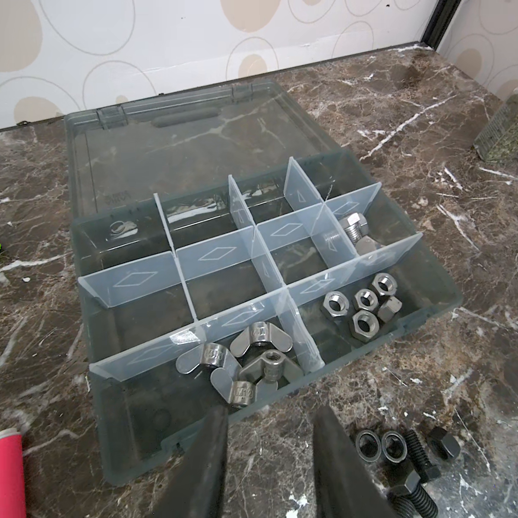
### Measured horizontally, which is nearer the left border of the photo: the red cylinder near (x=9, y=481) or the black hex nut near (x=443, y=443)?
the red cylinder

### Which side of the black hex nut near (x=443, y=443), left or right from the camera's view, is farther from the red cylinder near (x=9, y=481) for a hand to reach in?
right

